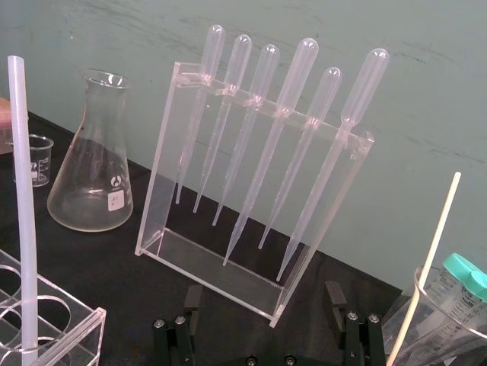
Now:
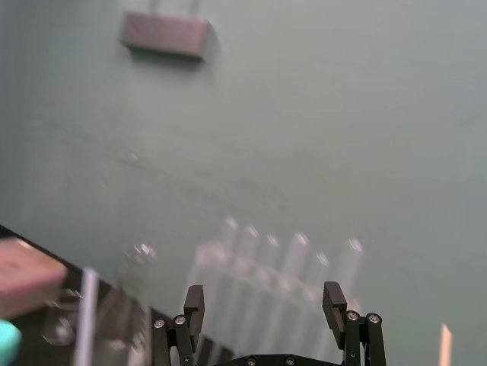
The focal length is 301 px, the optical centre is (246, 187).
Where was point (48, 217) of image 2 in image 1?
hidden
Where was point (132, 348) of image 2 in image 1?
[111, 191]
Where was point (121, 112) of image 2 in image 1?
out of view
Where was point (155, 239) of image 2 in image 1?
[139, 105]
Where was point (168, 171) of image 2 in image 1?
[146, 20]
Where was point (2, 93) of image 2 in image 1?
out of view
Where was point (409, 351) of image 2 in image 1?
[398, 212]
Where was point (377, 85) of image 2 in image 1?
out of view
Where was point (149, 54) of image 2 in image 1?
out of view
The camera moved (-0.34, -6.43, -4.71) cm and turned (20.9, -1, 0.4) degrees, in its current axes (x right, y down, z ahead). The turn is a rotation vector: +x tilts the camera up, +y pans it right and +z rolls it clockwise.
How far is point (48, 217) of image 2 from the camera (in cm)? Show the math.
Same point in image 1: hidden, so can't triangulate
Depth by eye ≈ 96.5 cm
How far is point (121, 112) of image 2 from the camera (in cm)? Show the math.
Same point in image 1: out of view, so can't triangulate
Depth by eye ≈ 85.8 cm
